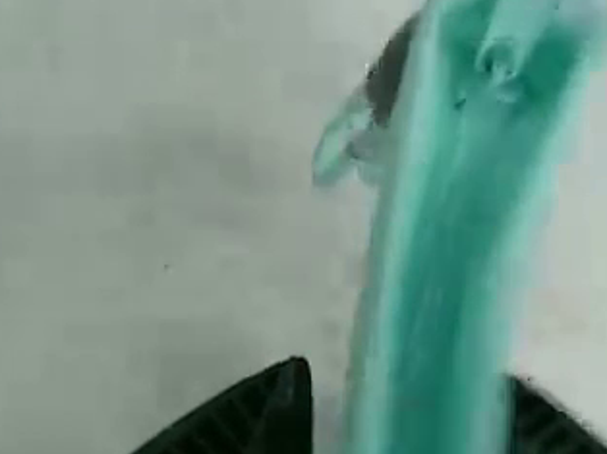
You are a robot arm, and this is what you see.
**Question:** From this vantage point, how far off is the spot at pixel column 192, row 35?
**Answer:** 0.292 m

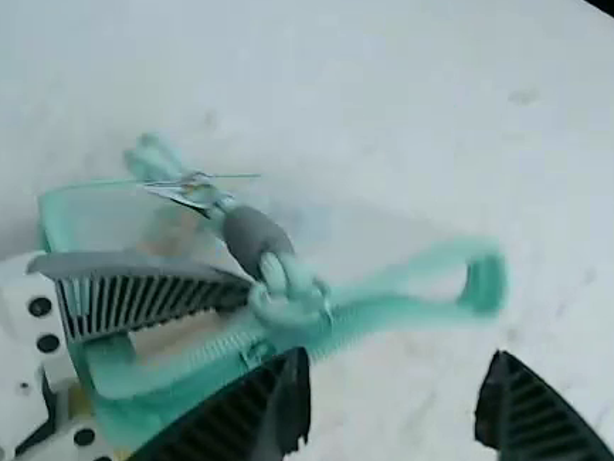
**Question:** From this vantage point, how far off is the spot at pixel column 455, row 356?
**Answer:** 0.347 m

